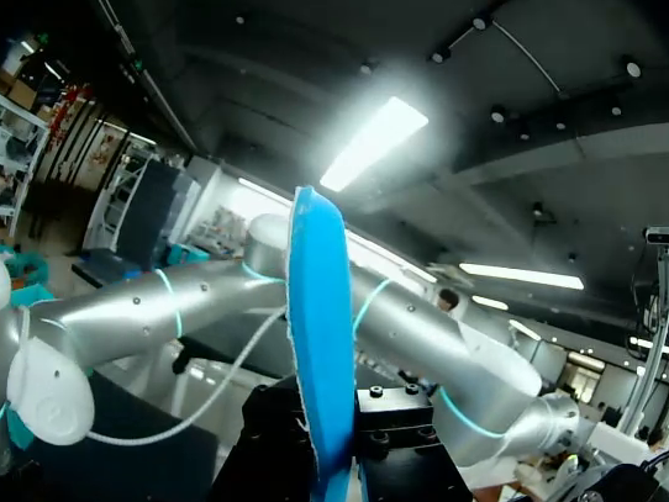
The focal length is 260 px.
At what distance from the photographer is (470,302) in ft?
16.75

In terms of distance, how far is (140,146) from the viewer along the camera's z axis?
11.871 ft

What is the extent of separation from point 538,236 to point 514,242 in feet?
1.45

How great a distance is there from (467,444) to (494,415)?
0.06 m

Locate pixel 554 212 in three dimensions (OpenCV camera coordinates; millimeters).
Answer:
(2896, -580, 2521)

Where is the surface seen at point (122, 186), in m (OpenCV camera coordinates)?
(-3.490, -1.150, 3.185)

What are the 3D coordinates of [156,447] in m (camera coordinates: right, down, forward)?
(-0.439, 0.461, 0.382)

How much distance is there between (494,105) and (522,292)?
4461 millimetres

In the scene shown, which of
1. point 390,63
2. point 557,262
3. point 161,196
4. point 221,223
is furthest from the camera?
point 221,223

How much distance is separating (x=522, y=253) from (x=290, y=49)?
4328 mm

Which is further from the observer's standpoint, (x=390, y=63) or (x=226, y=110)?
(x=226, y=110)

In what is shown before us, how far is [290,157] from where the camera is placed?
4671mm

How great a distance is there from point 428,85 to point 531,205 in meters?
2.09

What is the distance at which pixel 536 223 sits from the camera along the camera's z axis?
2985mm

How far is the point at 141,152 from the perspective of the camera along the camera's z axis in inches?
135.18

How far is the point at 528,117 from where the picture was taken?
164.7cm

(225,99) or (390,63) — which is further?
(225,99)

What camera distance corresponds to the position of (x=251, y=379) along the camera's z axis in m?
1.12

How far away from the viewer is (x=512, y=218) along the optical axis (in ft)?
9.95

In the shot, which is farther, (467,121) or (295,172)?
(295,172)

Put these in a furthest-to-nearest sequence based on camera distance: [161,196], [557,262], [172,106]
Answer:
[172,106] > [557,262] > [161,196]

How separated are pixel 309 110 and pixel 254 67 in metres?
0.97

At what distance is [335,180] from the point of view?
333.0cm
